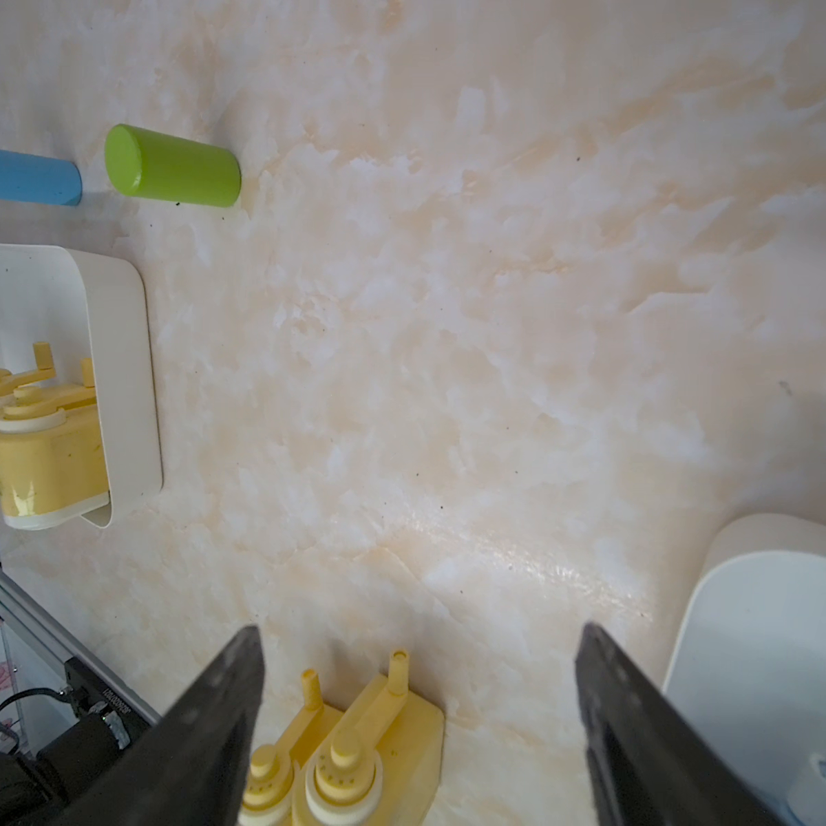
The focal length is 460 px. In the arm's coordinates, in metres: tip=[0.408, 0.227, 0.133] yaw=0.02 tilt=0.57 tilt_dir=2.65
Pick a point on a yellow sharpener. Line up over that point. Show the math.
Yellow sharpener: pixel (280, 758)
Where the gripper would land: (561, 472)
Offset right in the image ≈ -0.129 m
Offset up in the image ≈ -0.161 m
Image right, in the arm's axes = (cos(yaw), sin(yaw)) = (cos(0.02), sin(0.02)) = (1.000, 0.020)
Image up, in the arm's axes = (-sin(yaw), cos(yaw)) = (-0.020, 1.000)
Move = offset right · image right + offset up · image up = -0.129 · (1.000, 0.020) + (-0.161) · (-0.020, 1.000) = (-0.126, -0.164) m
Target = tip + move = (0.408, 0.227) + (-0.126, -0.164) = (0.282, 0.063) m
Length of the move = √((-0.126)² + (-0.164)²) = 0.207 m
Lined up to begin with (within 0.02 m)? 0.207 ≥ 0.02, so no
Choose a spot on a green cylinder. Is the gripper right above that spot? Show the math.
Green cylinder: pixel (161, 167)
Where the gripper would land: (561, 472)
Offset right in the image ≈ -0.184 m
Offset up in the image ≈ 0.125 m
Image right, in the arm's axes = (cos(yaw), sin(yaw)) = (cos(0.02), sin(0.02)) = (1.000, 0.020)
Image up, in the arm's axes = (-sin(yaw), cos(yaw)) = (-0.020, 1.000)
Move = offset right · image right + offset up · image up = -0.184 · (1.000, 0.020) + 0.125 · (-0.020, 1.000) = (-0.186, 0.121) m
Target = tip + move = (0.408, 0.227) + (-0.186, 0.121) = (0.222, 0.348) m
Length of the move = √((-0.186)² + 0.121²) = 0.222 m
Lined up (within 0.02 m)? 0.222 ≥ 0.02, so no
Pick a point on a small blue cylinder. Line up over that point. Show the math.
Small blue cylinder: pixel (9, 176)
Where the gripper would land: (561, 472)
Offset right in the image ≈ -0.352 m
Offset up in the image ≈ 0.141 m
Image right, in the arm's axes = (cos(yaw), sin(yaw)) = (cos(0.02), sin(0.02)) = (1.000, 0.020)
Image up, in the arm's axes = (-sin(yaw), cos(yaw)) = (-0.020, 1.000)
Move = offset right · image right + offset up · image up = -0.352 · (1.000, 0.020) + 0.141 · (-0.020, 1.000) = (-0.355, 0.134) m
Target = tip + move = (0.408, 0.227) + (-0.355, 0.134) = (0.053, 0.361) m
Length of the move = √((-0.355)² + 0.134²) = 0.379 m
Lined up to begin with (within 0.02 m)? 0.379 ≥ 0.02, so no
